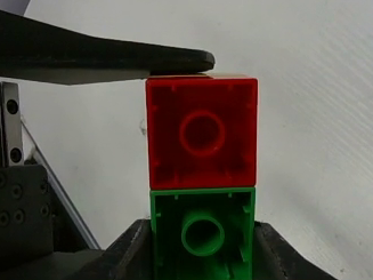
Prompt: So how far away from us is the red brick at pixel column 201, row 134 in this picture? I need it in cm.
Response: 13.3 centimetres

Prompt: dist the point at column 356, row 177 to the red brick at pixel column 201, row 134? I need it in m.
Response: 0.219 metres

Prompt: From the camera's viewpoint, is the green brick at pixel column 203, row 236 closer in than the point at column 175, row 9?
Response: Yes

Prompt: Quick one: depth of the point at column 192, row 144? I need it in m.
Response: 0.133 metres

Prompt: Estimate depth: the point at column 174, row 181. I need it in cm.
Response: 13.3 centimetres

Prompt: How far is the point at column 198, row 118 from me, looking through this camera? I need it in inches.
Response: 5.1 inches

